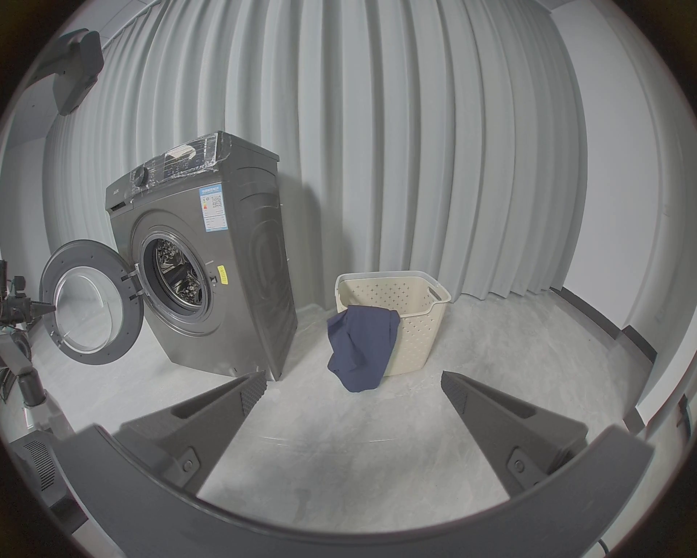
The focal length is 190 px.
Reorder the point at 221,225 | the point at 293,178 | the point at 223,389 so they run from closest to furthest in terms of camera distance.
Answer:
the point at 223,389 → the point at 221,225 → the point at 293,178

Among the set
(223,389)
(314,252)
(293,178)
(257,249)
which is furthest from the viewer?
(314,252)

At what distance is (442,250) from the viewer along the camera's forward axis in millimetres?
1016

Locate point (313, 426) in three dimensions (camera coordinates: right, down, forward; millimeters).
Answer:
(-115, 484, 515)

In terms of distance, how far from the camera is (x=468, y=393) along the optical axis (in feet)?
0.239

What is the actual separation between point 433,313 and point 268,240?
2.003ft

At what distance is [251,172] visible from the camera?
0.469m

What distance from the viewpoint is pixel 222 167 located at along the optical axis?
33.9 centimetres

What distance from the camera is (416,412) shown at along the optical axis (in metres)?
0.545

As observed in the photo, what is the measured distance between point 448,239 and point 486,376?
745 millimetres

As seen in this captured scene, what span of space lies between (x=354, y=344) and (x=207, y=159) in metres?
0.605

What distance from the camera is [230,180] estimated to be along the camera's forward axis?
37.4 cm

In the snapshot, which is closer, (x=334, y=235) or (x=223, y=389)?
(x=223, y=389)

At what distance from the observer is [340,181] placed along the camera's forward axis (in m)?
0.880

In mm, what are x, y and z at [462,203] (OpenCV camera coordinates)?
(620, -414, 898)

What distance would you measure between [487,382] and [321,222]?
102.7cm

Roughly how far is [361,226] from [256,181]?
1.807 feet

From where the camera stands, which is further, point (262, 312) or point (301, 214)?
point (301, 214)

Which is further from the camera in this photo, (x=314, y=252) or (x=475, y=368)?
(x=314, y=252)

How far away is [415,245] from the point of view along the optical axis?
40.05 inches

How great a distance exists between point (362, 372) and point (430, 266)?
2.353 ft

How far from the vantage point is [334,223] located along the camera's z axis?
939 mm

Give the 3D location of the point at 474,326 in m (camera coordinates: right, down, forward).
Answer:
(0.716, 0.270, 0.938)
